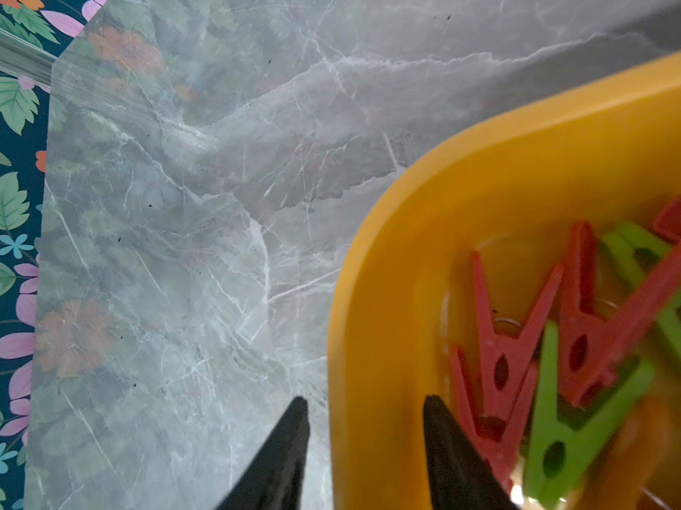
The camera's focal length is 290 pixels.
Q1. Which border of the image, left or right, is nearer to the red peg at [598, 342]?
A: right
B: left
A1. A

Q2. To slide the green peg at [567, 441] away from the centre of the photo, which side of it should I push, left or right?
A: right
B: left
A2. B

